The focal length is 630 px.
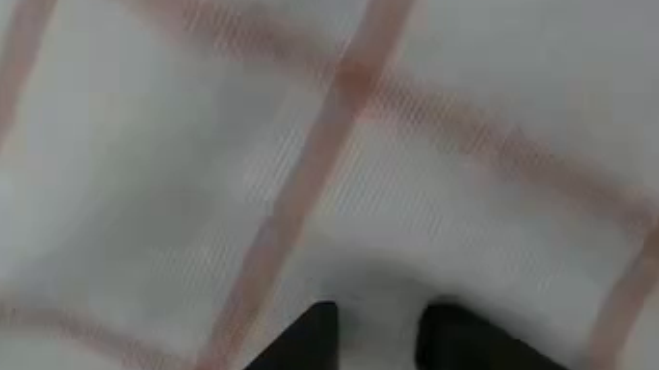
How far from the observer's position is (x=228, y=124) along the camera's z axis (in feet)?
0.332

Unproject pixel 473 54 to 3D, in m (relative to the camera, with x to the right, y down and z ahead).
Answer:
(0.021, -0.019, 0.094)

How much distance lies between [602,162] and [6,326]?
4.23 inches

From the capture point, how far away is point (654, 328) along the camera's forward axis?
0.100 metres

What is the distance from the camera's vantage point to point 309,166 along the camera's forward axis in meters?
0.101

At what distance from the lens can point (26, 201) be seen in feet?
0.354

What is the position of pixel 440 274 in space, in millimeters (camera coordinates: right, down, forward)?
(18, 15, 102)

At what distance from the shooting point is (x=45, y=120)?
0.104m

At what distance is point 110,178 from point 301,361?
4.9 cm

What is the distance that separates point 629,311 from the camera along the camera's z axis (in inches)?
3.93

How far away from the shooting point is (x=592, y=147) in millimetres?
95

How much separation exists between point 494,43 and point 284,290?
52mm

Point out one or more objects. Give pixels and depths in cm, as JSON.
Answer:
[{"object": "cloth", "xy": [378, 320], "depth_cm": 10.5}]

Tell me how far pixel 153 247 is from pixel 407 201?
0.044 metres

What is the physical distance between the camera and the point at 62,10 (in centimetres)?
10.0
